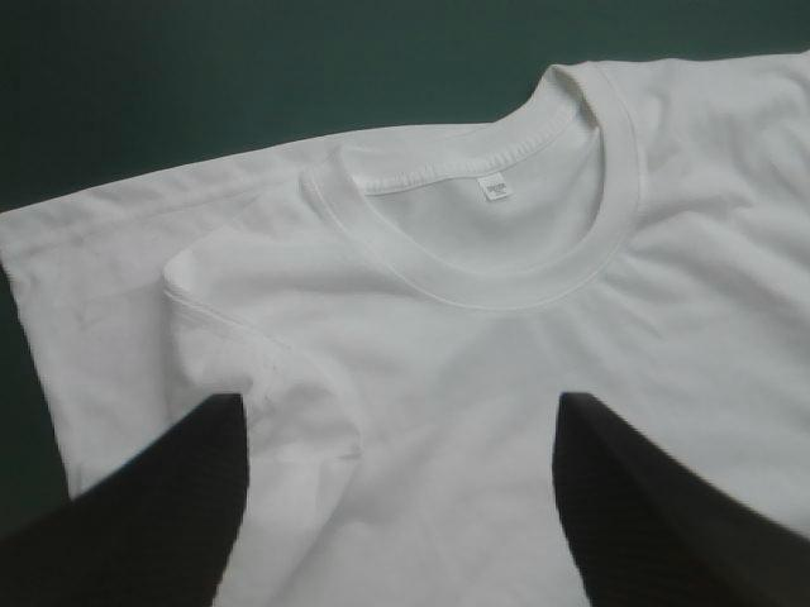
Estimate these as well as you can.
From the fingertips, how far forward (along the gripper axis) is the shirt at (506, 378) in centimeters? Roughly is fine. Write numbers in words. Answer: Eighteen centimetres.
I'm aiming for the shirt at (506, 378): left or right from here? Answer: Right.
